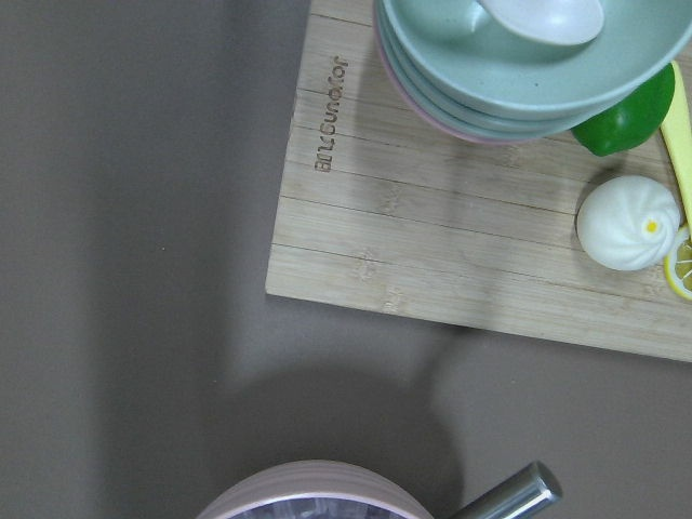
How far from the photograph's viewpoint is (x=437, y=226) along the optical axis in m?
0.33

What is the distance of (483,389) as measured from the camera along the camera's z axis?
359mm

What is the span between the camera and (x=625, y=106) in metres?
0.28

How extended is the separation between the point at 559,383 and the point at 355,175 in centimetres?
21.1

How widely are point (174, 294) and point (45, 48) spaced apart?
175 millimetres

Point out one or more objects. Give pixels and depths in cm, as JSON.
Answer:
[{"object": "wooden board", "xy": [433, 216], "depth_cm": 32.5}]

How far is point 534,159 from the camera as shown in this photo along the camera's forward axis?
0.32m

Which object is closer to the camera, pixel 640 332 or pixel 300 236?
pixel 300 236

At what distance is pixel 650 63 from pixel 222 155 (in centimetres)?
24.1

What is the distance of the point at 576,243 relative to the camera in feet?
1.09

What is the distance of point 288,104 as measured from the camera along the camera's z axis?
1.070 ft

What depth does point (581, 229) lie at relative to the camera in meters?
0.32

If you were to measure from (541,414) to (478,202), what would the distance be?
0.541 ft

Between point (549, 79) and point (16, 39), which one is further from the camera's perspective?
point (16, 39)

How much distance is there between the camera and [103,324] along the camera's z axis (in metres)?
0.34

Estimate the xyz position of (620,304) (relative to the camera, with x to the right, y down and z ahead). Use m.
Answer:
(0.186, 0.032, 0.340)

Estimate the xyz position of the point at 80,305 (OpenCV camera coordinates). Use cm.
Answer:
(-17.9, 3.2, 33.6)
